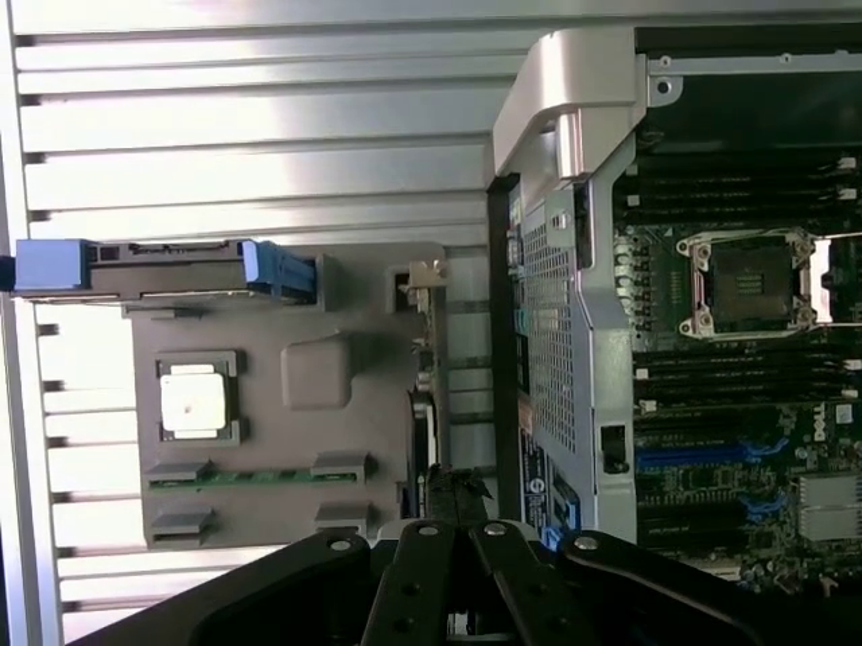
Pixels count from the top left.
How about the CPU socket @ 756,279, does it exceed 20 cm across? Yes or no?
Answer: No.
